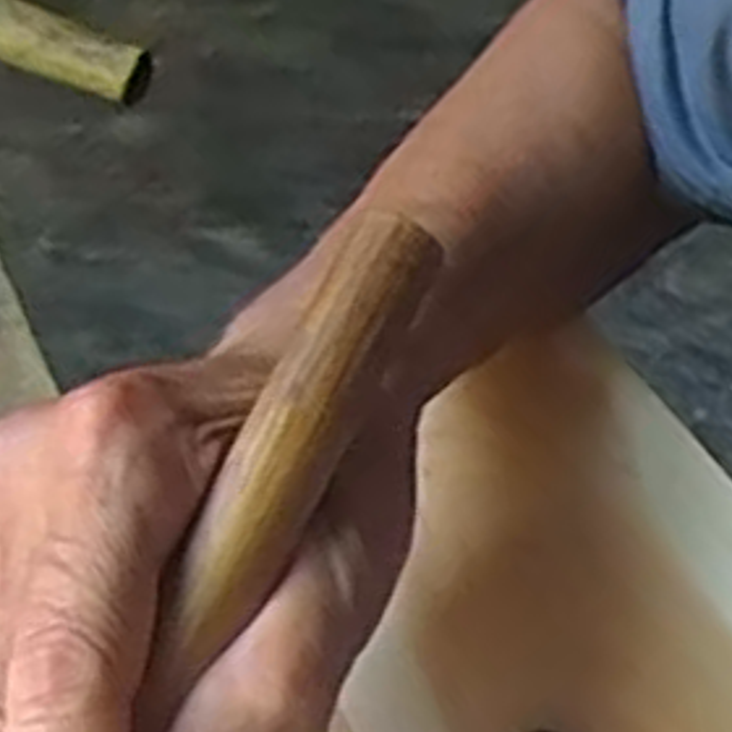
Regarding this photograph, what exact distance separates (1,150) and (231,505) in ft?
4.335

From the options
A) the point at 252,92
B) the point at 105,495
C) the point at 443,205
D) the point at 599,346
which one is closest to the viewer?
the point at 105,495

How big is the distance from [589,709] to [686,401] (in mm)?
987

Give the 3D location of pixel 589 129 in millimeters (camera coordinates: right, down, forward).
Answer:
(64, -68, 427)

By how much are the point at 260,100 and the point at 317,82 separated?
0.299ft

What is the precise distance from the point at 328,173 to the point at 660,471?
121.6 cm

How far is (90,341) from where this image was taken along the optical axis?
127.1 centimetres

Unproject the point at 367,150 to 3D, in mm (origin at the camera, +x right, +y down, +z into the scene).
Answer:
(1, -249, 1698)

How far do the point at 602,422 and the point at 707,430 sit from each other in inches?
35.38

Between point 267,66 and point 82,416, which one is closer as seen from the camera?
point 82,416

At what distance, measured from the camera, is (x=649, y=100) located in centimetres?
43.7

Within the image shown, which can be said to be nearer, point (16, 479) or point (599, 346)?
point (16, 479)

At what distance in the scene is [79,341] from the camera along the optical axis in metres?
1.265

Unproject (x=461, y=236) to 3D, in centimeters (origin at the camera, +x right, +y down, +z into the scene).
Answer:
(2.4, -3.3, 37.9)

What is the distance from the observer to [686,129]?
0.434m

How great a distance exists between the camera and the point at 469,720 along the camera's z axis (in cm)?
36.4

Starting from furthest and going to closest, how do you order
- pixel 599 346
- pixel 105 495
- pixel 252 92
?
pixel 252 92 > pixel 599 346 > pixel 105 495

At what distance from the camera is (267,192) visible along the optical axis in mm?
1544

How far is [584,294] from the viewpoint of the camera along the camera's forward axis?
45.4cm

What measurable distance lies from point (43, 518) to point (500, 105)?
0.222 meters

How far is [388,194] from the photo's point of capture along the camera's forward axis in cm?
40.4

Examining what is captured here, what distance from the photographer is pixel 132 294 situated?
132.7 centimetres
